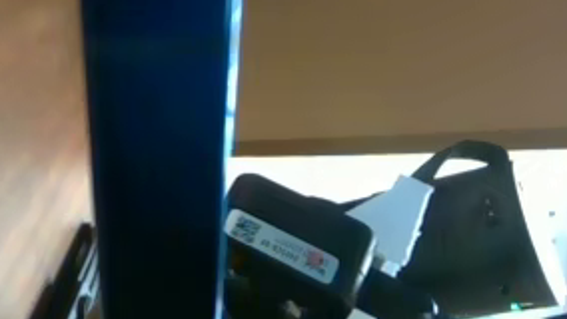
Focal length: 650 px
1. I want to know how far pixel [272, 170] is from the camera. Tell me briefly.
1030 mm from the camera.
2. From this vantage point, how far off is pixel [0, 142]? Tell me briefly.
I'd estimate 507 mm.
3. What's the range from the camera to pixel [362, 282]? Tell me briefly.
Around 193 mm.
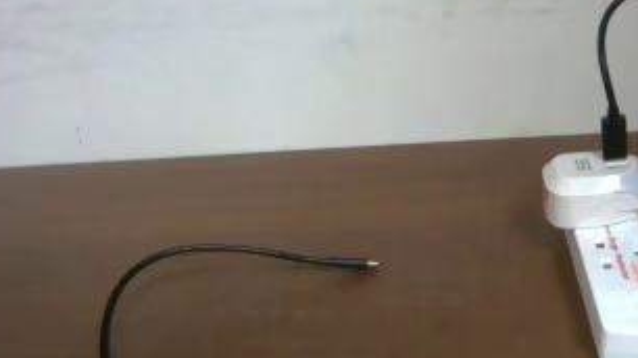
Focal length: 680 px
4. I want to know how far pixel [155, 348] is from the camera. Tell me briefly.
409 mm from the camera.
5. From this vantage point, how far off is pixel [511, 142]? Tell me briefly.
I'd estimate 592 mm.
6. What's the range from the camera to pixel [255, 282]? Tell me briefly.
Around 456 mm.
